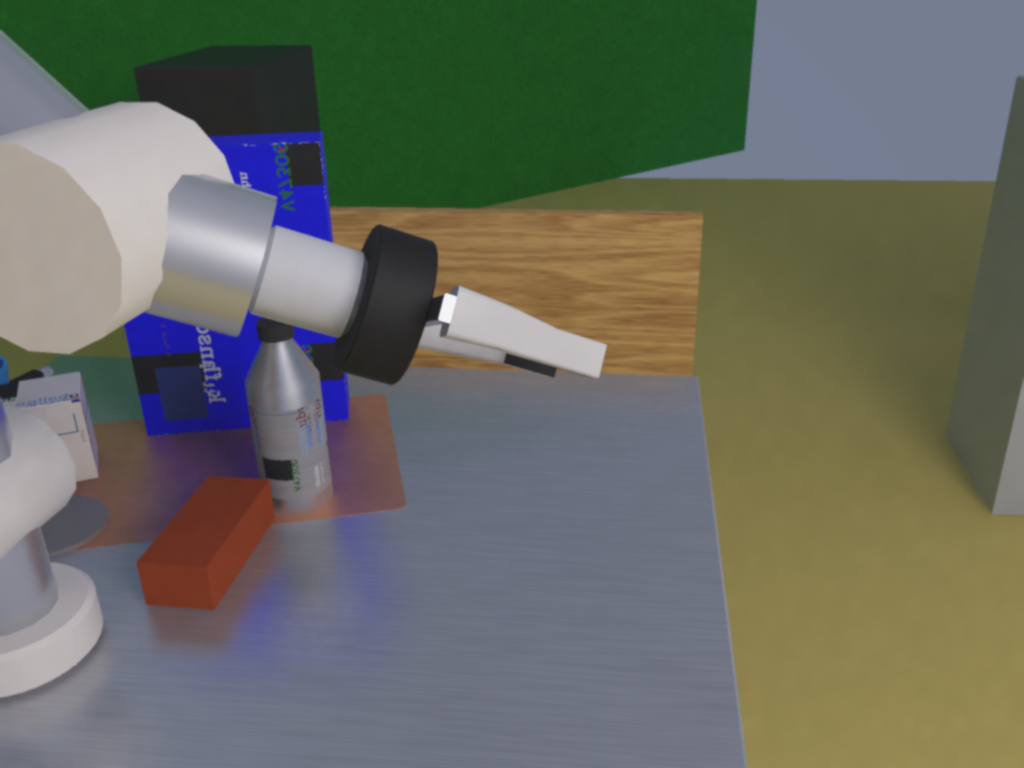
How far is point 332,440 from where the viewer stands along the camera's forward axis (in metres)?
0.952

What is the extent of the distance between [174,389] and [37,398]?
128mm

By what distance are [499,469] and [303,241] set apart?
0.494 meters

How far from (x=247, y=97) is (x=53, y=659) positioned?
6.803 ft

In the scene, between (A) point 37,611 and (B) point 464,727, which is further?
(A) point 37,611

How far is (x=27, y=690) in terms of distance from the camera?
2.103 feet

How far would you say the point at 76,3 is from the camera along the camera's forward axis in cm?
332.0

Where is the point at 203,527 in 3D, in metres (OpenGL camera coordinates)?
(-0.242, -0.112, -0.747)

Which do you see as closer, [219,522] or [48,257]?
[48,257]

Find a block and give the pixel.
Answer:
(206, 543)

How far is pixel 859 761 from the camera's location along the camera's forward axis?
1.551 meters

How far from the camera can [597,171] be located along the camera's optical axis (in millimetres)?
5082

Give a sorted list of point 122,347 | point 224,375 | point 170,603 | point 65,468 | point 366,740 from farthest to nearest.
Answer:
point 122,347, point 224,375, point 170,603, point 65,468, point 366,740

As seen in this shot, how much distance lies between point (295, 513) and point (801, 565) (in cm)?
146.6

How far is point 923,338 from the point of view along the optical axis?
3114 mm

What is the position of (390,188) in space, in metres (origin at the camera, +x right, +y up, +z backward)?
(-0.553, 0.889, -4.337)

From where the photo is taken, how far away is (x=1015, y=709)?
1.646m

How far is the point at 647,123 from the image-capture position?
17.031 ft
